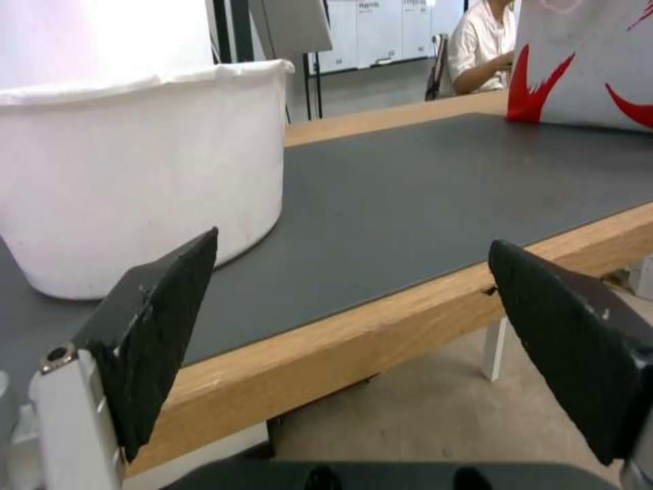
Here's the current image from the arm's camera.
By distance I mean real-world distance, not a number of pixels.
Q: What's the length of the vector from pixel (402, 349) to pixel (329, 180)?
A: 8.6 in
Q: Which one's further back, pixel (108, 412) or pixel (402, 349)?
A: Pixel (402, 349)
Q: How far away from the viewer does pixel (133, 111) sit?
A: 6.8 in
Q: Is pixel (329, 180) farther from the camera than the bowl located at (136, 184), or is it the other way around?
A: Pixel (329, 180)
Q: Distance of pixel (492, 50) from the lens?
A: 80.1 in
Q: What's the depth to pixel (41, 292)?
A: 9.2 in
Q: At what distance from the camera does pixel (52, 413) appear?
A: 2.4 in
